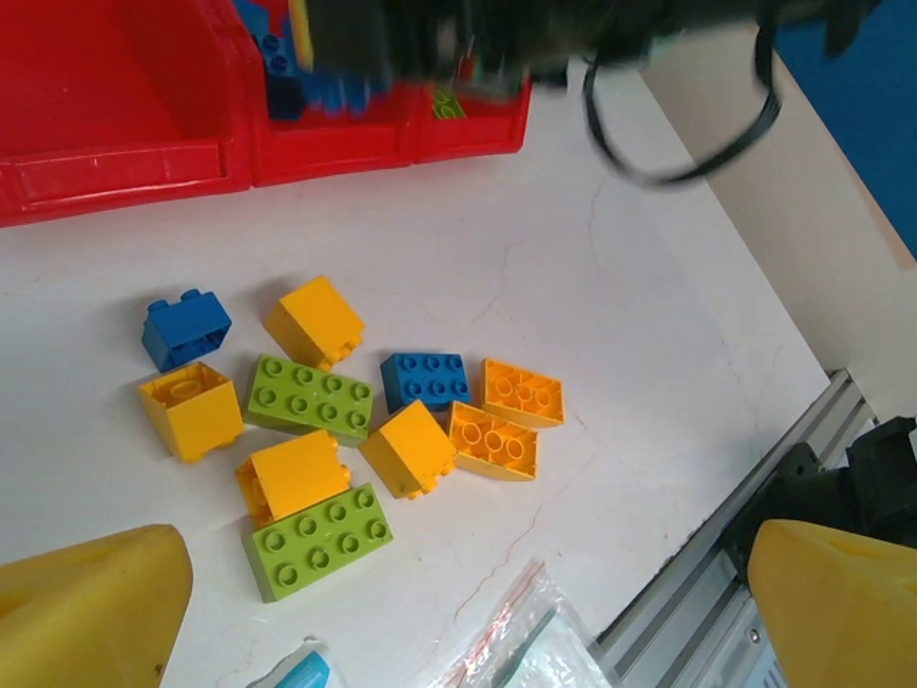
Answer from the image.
The yellow lego seen at (189, 404) is approximately 4 centimetres in width.
The width across the green lego seen at (317, 541) works out to 3 centimetres.
A ruler laid along the green lego seen at (317, 541) would read about 6 centimetres.
The camera depth at the green lego seen at (317, 541) is 26 centimetres.
The blue brick seen at (182, 330) measures 4 centimetres across.
The segment joining the green lego seen at (317, 541) and the blue brick seen at (182, 330) has a length of 11 centimetres.
